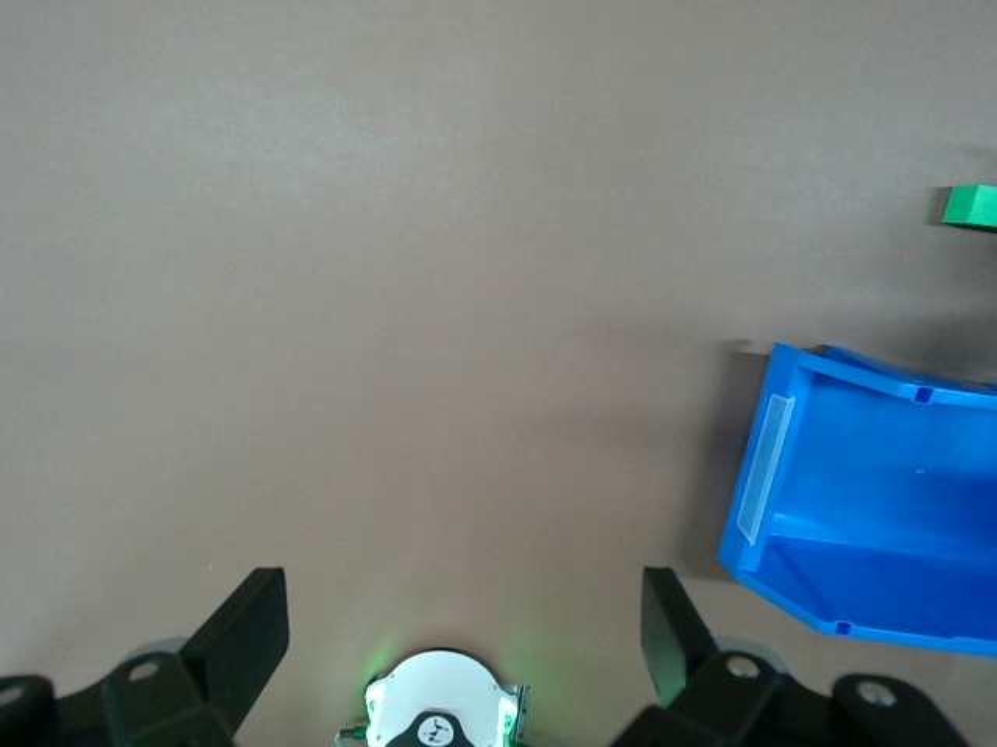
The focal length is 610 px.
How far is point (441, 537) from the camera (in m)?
0.702
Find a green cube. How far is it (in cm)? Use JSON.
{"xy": [969, 207], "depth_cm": 56.6}
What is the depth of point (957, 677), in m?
0.727
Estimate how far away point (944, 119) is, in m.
0.568
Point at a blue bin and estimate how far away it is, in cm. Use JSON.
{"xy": [762, 467], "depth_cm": 61.3}
